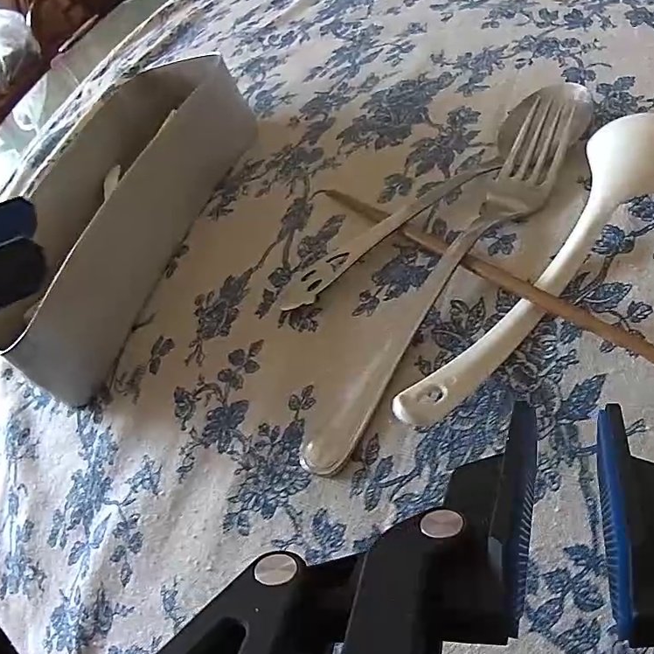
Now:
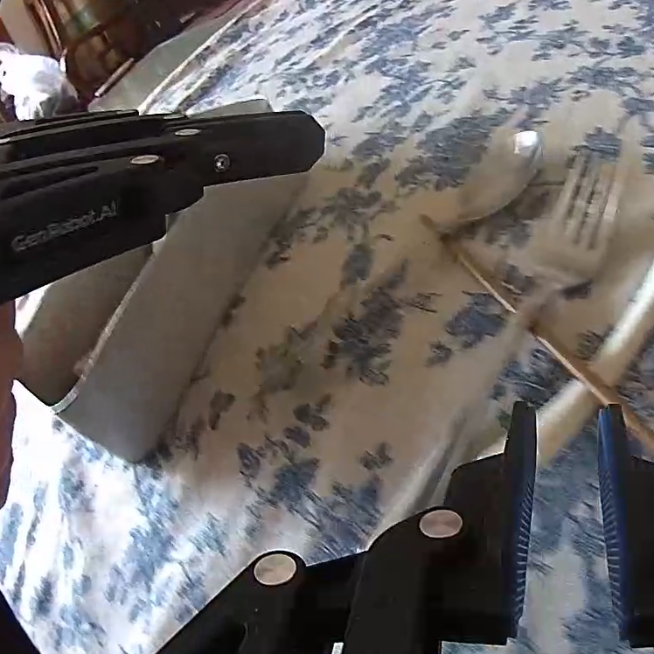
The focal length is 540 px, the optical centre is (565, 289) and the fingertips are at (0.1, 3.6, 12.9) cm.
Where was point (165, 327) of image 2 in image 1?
[110, 276]
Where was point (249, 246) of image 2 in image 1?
[194, 198]
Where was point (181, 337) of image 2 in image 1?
[125, 285]
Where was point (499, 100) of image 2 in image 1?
[445, 64]
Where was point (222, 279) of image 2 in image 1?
[167, 229]
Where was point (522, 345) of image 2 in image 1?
[443, 296]
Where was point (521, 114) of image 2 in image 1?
[464, 79]
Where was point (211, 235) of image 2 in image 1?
[158, 188]
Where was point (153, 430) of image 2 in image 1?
[96, 376]
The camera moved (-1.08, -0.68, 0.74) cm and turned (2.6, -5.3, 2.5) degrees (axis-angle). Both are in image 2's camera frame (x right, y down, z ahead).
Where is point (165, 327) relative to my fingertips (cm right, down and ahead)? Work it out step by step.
In image 1: (110, 276)
Lens distortion: too large to triangulate
Depth by eye ≈ 19.6 cm
Right of the camera ≈ -18.2 cm
Down from the camera ≈ 1.7 cm
From the fingertips = (right, down, depth) - fingertips = (-18.2, 1.7, 19.6) - (0.1, 3.6, 12.9) = (-18.3, -1.9, 6.7) cm
Between the fingers? no
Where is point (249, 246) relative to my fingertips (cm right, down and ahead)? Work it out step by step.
In image 1: (194, 198)
Lens distortion: too large to triangulate
Depth by eye ≈ 24.8 cm
Right of the camera ≈ -16.6 cm
Down from the camera ≈ -2.2 cm
From the fingertips = (right, down, depth) - fingertips = (-16.6, -2.2, 24.8) - (0.1, 3.6, 12.9) = (-16.7, -5.8, 11.9) cm
Between the fingers? no
